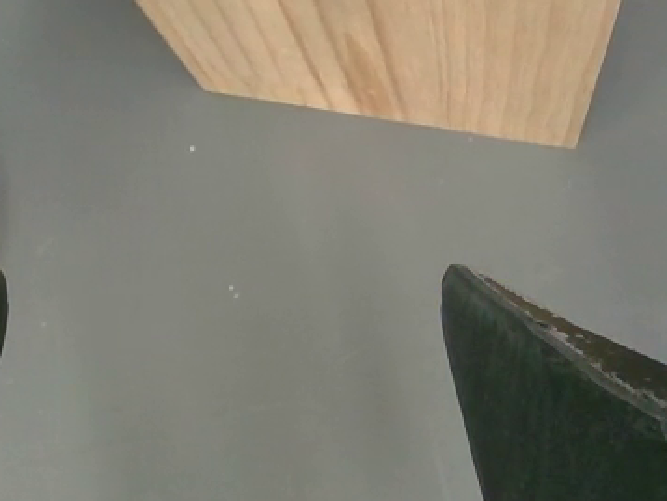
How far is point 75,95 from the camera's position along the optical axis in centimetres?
42.2

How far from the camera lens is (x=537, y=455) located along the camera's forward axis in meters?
0.111

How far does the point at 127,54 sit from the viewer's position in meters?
0.422

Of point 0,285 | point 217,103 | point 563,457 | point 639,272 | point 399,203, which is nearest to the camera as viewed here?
point 563,457

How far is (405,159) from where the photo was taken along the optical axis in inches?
14.75

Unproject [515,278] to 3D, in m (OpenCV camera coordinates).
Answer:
(0.082, 0.012, 0.351)

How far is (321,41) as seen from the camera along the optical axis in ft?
1.033

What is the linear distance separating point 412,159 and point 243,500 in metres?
0.183

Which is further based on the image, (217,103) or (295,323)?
(217,103)

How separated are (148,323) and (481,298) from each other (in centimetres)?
27.5

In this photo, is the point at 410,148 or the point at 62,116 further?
the point at 62,116

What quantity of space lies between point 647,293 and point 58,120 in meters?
0.326

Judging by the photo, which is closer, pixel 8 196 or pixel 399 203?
pixel 399 203

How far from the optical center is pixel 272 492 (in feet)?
1.138

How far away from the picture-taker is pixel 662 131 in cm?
35.6

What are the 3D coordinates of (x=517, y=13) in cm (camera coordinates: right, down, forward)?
(6.4, -8.3, 25.8)

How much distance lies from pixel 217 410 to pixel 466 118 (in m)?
0.186

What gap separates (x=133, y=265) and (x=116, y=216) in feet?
0.101

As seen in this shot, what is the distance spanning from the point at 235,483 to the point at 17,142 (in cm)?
23.8

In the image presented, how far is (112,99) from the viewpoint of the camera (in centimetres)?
41.6

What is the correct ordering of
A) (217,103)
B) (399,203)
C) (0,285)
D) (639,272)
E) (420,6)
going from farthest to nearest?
(217,103) > (399,203) > (639,272) > (420,6) > (0,285)

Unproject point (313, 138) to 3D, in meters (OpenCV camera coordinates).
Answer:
(-0.011, -0.059, 0.386)

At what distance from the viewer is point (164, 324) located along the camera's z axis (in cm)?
37.6
